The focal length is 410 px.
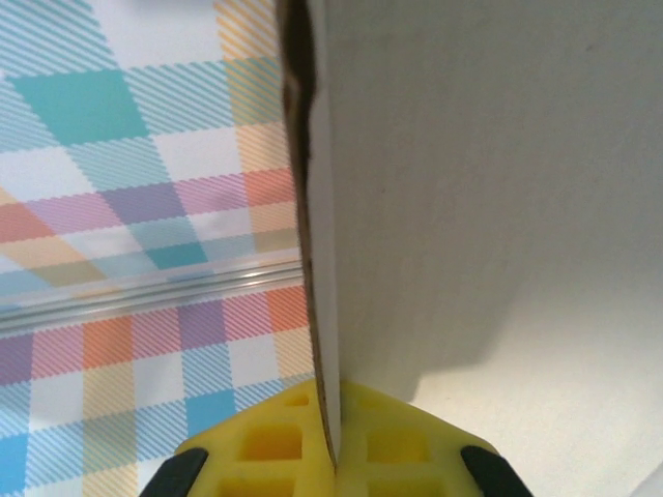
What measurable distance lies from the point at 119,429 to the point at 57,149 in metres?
0.52

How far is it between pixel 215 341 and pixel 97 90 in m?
0.53

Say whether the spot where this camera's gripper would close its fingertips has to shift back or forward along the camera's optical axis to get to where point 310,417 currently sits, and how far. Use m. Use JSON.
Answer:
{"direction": "back", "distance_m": 0.020}

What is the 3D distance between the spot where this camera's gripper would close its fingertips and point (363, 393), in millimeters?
14

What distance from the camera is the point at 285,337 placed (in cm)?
79.9

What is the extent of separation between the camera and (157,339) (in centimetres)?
77.5

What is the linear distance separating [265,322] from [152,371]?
0.737 ft

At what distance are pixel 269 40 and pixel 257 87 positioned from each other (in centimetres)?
5.4

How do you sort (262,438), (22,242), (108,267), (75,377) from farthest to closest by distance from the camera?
(75,377) → (108,267) → (22,242) → (262,438)

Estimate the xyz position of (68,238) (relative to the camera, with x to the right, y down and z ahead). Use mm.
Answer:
(-365, -16, 571)

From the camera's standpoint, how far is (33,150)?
41.0 cm

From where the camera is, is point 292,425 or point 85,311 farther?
point 85,311

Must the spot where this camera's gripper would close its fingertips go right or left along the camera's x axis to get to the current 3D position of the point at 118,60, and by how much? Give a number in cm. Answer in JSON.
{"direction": "left", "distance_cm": 17.6}

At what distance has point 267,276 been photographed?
0.83 metres

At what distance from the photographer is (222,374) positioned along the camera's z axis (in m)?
0.76

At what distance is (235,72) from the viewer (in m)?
0.38

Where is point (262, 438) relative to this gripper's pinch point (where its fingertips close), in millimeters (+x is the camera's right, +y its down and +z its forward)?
(-13, -2, -22)

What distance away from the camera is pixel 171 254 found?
2.245 feet

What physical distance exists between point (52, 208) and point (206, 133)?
0.763 ft

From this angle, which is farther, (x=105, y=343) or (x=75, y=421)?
(x=105, y=343)

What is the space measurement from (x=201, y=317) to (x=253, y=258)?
16.1cm

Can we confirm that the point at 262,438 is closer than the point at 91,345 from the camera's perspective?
Yes

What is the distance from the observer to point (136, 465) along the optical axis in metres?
0.69

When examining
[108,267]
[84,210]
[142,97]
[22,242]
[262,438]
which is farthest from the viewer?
[108,267]

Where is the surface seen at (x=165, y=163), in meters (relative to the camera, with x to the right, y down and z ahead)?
(-0.187, -0.101, 0.470)

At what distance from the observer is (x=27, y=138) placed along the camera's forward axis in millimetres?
393

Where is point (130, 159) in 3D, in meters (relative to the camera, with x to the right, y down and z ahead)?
(-0.220, -0.101, 0.453)
